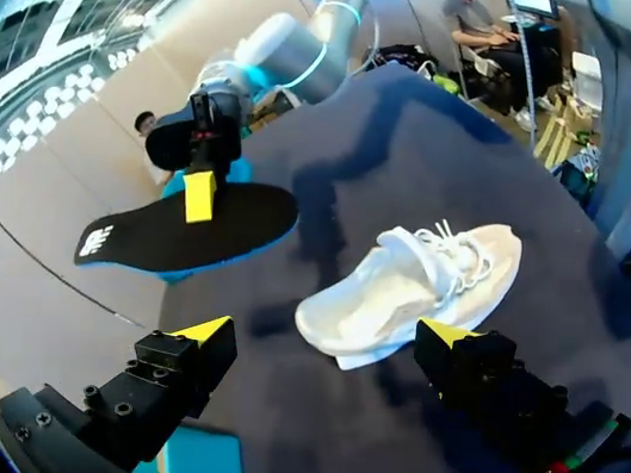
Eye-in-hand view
Operator: Which lies at a shorter distance from the camera: the shoe near 412,285 or the insole near 174,231?
Robot: The insole
Operator: Looking at this photo, what's the depth of the spot at 416,176?
Robot: 43.7 centimetres
Operator: which of the spot at 406,381 and the spot at 310,209 does the camera see from farther away
Robot: The spot at 310,209
Operator: What's farther from the viewpoint: the spot at 362,155 or the spot at 366,292?
Robot: The spot at 362,155
Operator: Which one is farther, camera-wise: the spot at 382,350 or the spot at 422,165?
Robot: The spot at 422,165
Operator: If you measured straight from the spot at 416,176 to the spot at 406,381 with a ruler, what would you get?
Robot: 35.1 centimetres
